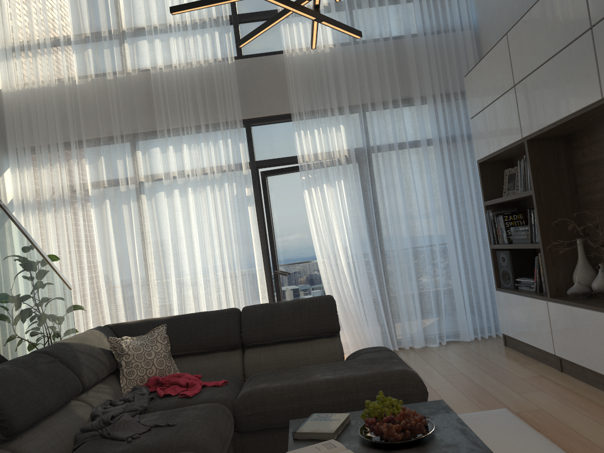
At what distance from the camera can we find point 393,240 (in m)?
5.16

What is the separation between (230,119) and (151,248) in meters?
1.47

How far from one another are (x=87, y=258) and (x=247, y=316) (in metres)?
2.32

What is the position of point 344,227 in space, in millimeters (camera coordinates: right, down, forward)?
(420, 9, 5139)

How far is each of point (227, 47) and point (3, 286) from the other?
3268 mm

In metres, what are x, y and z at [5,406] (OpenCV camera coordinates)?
(-1.15, 0.70, 2.03)

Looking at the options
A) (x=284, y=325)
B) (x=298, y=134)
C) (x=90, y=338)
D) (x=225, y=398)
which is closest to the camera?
(x=225, y=398)

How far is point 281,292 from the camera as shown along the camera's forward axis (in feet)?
18.1

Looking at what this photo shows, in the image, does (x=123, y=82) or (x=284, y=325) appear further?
(x=123, y=82)

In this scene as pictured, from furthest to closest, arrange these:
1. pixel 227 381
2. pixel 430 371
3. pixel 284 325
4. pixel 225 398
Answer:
pixel 430 371 → pixel 284 325 → pixel 227 381 → pixel 225 398

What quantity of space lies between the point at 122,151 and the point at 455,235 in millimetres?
3389

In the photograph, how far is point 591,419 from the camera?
110 inches

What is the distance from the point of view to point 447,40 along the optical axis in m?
5.22

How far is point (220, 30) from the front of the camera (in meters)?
5.14

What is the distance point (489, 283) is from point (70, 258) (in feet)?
13.6

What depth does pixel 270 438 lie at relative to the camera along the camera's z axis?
2.65 m

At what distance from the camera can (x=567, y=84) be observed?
3113mm

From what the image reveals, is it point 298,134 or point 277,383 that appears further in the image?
point 298,134

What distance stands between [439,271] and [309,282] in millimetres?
1334

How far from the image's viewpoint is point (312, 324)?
340 centimetres

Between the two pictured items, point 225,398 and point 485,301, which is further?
point 485,301

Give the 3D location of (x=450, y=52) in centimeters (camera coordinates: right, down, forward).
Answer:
(148, -172, 519)

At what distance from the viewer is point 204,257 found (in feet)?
16.7
